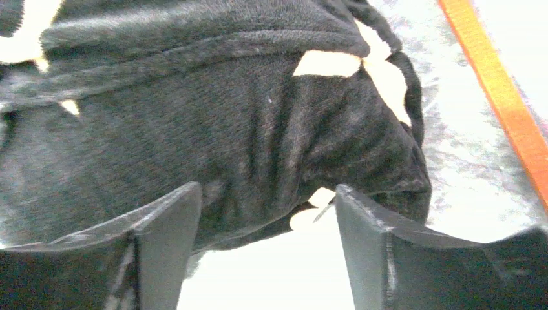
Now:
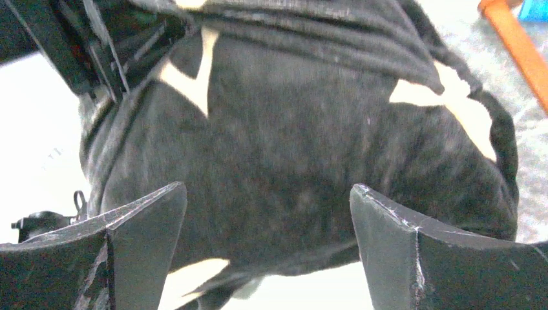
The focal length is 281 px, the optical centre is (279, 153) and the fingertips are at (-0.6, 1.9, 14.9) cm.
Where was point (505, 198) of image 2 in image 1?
[417, 162]
